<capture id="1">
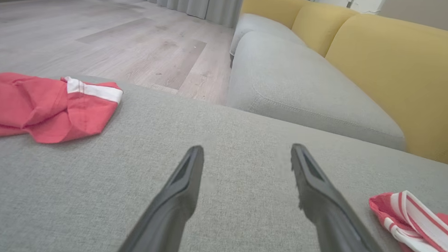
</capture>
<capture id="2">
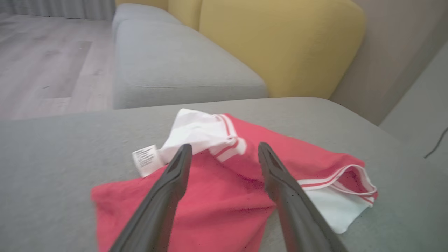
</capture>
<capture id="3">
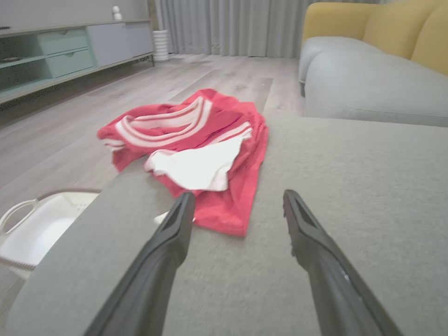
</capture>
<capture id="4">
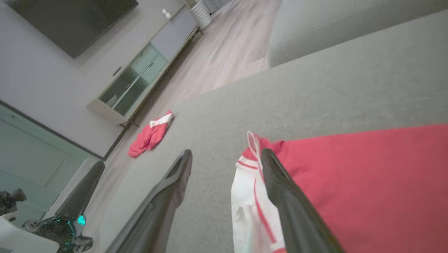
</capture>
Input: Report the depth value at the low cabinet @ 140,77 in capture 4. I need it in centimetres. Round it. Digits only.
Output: 206
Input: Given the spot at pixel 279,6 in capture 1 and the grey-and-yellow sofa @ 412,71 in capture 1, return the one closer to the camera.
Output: grey-and-yellow sofa @ 412,71 in capture 1
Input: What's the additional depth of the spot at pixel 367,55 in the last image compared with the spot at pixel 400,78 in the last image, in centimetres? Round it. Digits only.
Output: 5
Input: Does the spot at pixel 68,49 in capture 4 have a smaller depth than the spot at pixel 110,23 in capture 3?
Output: yes
